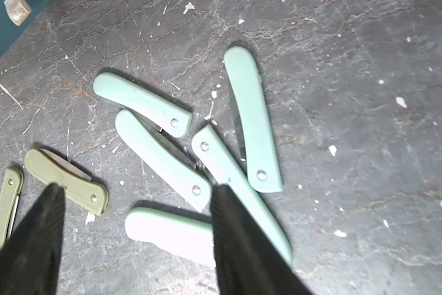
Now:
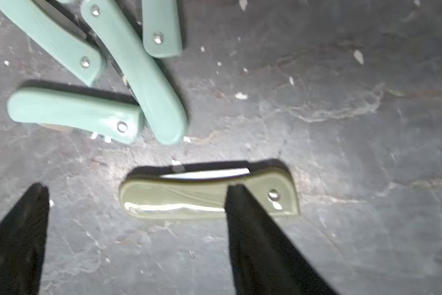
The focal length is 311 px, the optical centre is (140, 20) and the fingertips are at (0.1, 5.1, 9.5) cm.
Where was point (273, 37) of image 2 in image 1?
[363, 182]
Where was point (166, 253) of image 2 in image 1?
out of view
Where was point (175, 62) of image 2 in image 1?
[276, 196]
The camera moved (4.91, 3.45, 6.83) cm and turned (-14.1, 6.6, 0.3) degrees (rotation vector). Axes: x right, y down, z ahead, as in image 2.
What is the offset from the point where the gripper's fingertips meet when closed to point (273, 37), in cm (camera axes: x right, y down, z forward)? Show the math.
Same point in image 1: (363, 182)
Lens distortion: small, but non-square pixels can throw off triangulation
Depth by eye ≈ 16.6 cm
Right of the camera = (x − centre x) × depth ÷ focal length = (273 − 140) × 16.6 ÷ 311 = 7.1 cm
Down from the camera = (y − centre y) × depth ÷ focal length = (37 − 20) × 16.6 ÷ 311 = 0.9 cm
Offset = (right, down, depth) − fingertips = (7.1, 0.9, 16.6) − (0.1, 5.1, 9.5) = (7.0, -4.2, 7.1) cm
Is that point where the fingertips would close? no
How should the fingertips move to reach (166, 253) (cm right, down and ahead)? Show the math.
Same point in image 1: out of view, so can't triangulate
Depth by eye ≈ 19.0 cm
Right of the camera ≈ 1.6 cm
Down from the camera ≈ 13.3 cm
Offset = (right, down, depth) − fingertips = (1.6, 13.3, 19.0) − (0.1, 5.1, 9.5) = (1.5, 8.2, 9.5) cm
Is that point where the fingertips would close? no
